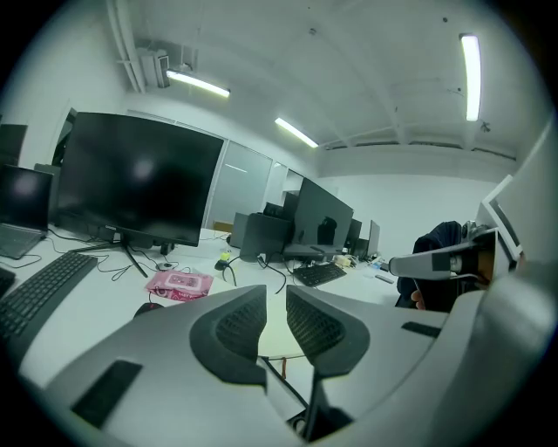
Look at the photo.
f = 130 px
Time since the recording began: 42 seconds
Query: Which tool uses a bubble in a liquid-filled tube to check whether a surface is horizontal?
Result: A spirit level
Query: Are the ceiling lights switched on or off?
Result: Switched on
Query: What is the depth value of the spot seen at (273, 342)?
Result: 0.23 metres
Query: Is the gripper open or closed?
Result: Open
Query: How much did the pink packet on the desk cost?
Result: The photo doesn't show its price, so I can't tell.
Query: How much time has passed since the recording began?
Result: 42 seconds have passed since the recording began.
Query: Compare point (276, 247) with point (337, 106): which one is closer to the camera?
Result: point (276, 247)
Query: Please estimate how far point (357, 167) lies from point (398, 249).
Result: 2.56 metres
